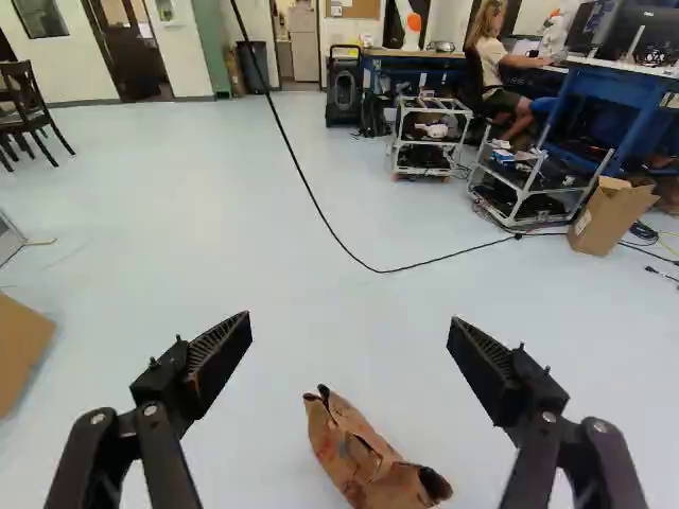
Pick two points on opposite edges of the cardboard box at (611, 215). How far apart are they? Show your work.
True size ≈ 29.5 cm
Endpoints: (590, 196), (627, 230)
Size in the image = √((627 − 590)² + (230 − 196)²) = 50 px
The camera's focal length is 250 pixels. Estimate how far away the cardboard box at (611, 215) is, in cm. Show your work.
Depth = focal length × true size / size in the image = 250 × 29.5 / 50 = 147.5 cm
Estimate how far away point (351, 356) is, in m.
1.076
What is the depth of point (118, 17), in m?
4.280
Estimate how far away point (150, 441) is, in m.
0.090
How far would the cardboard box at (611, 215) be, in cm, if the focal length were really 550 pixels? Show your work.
Depth = focal length × true size / size in the image = 550 × 29.5 / 50 = 324.5 cm
